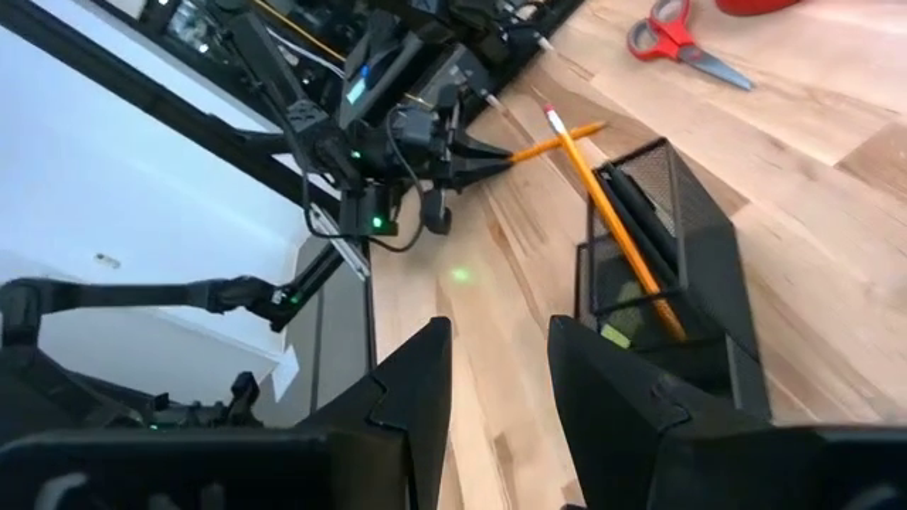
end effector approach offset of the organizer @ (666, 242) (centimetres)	14.8
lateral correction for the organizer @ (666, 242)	right
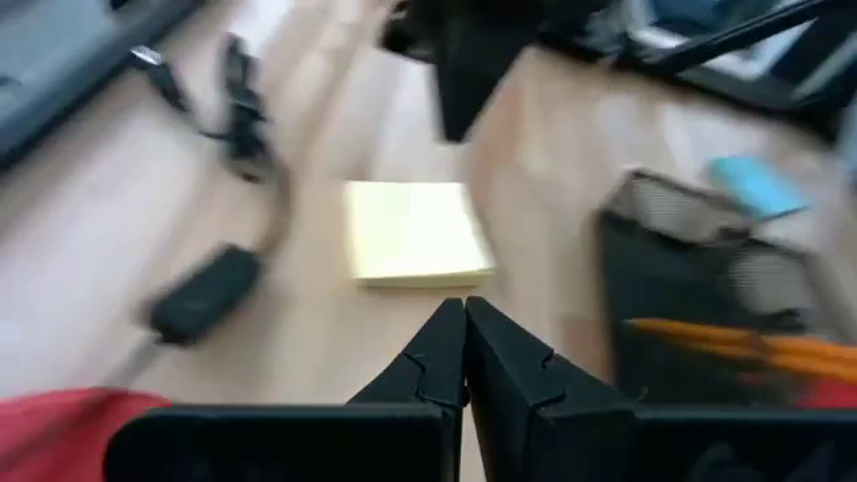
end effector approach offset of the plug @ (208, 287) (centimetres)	8.4
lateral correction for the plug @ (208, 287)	left
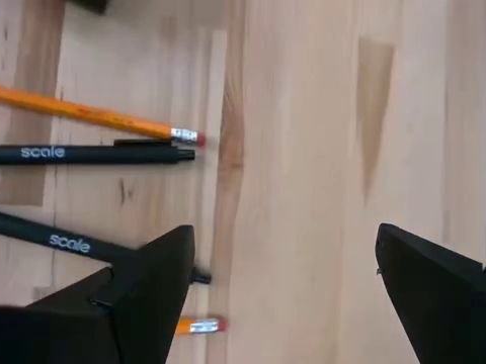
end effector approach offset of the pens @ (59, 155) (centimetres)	6.0
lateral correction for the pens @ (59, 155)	left
